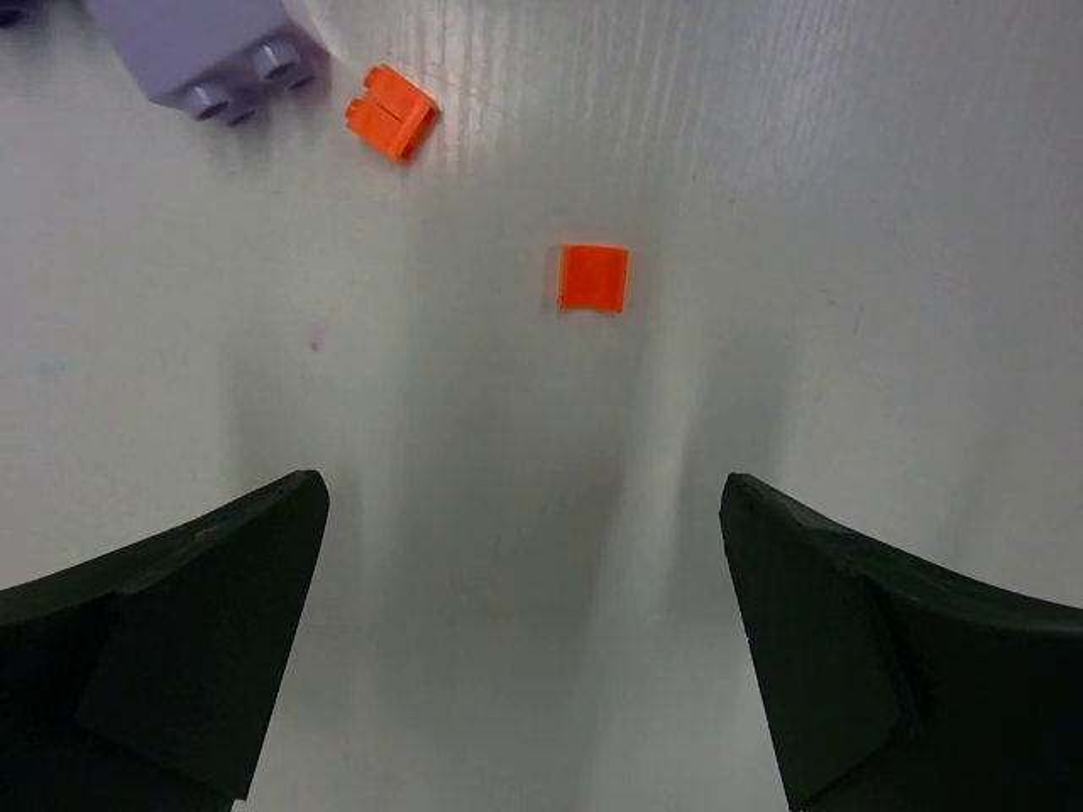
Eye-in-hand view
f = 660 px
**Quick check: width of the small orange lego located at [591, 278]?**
1.7 cm

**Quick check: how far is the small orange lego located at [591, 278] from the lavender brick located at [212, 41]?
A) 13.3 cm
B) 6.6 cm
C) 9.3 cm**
C)

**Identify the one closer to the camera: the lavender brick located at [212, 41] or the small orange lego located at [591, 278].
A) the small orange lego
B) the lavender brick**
B)

